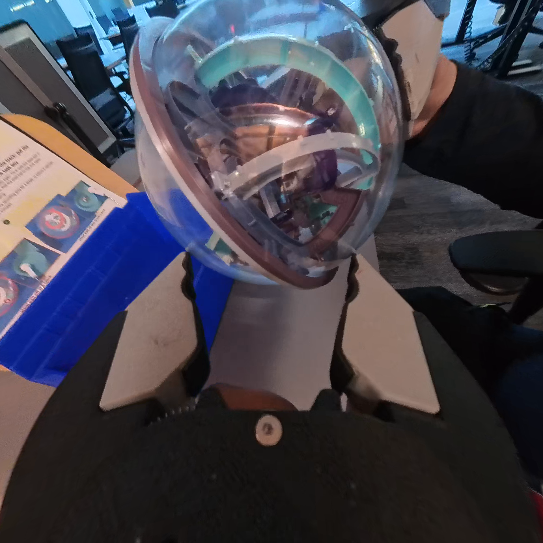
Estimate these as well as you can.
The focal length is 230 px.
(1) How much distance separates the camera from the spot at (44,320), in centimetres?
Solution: Its depth is about 28.8cm.
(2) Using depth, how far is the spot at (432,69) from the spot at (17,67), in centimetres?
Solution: It's about 96.4cm.
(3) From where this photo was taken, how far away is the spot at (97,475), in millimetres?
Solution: That's 43mm.
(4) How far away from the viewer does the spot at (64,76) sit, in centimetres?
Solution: About 68.0cm.
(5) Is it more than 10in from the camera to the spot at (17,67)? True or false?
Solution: true
